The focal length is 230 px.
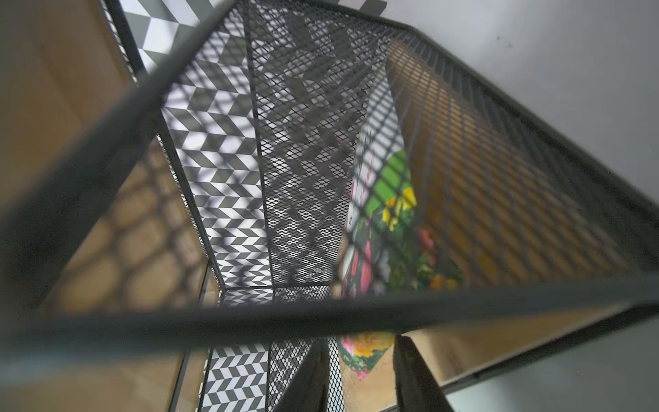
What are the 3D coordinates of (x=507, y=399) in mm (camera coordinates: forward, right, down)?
(81, 60, 62)

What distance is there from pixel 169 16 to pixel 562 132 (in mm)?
256

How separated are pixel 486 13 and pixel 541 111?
0.043m

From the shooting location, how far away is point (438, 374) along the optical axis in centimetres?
9.8

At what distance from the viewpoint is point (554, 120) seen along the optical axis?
6.8 cm

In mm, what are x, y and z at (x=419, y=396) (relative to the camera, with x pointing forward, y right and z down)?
(61, 21, 46)

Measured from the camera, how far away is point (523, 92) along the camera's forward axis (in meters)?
0.075

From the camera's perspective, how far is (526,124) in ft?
0.248

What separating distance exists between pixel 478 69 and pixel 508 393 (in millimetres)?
112

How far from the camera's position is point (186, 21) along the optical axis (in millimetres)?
182

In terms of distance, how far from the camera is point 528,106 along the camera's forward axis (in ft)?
0.243

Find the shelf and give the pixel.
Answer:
(250, 321)

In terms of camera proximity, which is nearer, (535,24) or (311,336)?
(311,336)

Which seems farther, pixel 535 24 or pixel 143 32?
pixel 143 32

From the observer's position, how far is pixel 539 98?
7.1cm

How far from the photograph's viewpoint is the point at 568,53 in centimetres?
6.3
